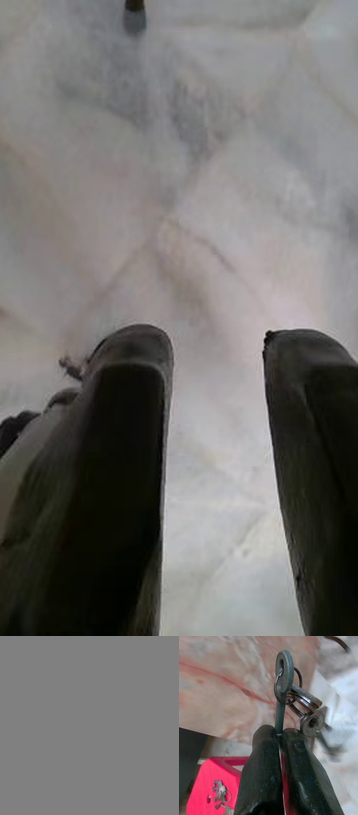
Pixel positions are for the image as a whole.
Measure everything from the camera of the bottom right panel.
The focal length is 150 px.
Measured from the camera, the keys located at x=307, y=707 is 8.9 centimetres away.
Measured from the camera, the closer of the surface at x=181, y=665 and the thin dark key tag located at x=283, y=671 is the thin dark key tag located at x=283, y=671.
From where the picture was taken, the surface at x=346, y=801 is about 70.0 centimetres away.
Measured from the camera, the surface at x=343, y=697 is 83.1 centimetres away.
